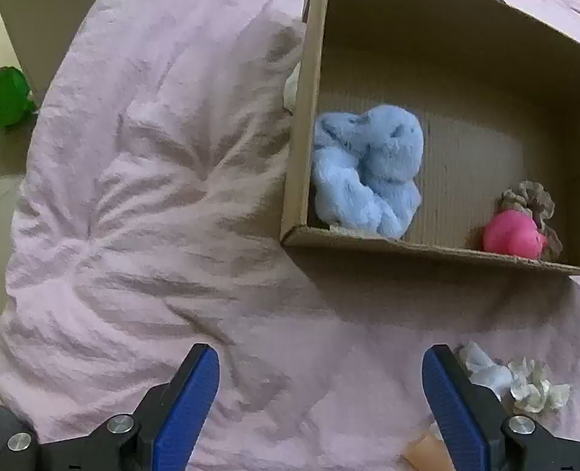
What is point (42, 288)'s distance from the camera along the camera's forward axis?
0.231m

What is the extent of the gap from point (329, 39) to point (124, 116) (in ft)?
0.594

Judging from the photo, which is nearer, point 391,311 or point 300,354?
point 300,354

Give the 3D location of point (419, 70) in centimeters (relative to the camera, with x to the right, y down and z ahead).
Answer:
(11.0, -14.6, 29.1)

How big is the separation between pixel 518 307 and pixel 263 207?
0.695ft

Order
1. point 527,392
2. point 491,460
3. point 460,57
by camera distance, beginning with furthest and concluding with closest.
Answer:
point 460,57, point 527,392, point 491,460

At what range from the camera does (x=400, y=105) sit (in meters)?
0.284

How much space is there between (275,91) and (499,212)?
0.219 meters

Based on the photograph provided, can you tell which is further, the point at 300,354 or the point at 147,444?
the point at 300,354

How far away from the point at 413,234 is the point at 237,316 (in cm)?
14.2

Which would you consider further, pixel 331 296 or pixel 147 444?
pixel 331 296

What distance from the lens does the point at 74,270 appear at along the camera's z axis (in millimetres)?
245

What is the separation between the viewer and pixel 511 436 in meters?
0.062

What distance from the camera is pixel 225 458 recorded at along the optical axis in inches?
7.30

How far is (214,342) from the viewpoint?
21.6cm

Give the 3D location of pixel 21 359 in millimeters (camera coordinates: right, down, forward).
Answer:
(-188, 82, 199)

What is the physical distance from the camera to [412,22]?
240 mm

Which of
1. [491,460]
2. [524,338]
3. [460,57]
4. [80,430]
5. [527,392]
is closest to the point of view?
[491,460]

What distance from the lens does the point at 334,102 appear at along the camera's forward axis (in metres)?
0.280

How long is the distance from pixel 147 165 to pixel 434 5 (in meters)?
0.244

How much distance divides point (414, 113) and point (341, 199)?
0.440 feet

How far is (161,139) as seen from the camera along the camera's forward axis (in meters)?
0.280

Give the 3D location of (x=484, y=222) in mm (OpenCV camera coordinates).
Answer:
(159, -12, 278)
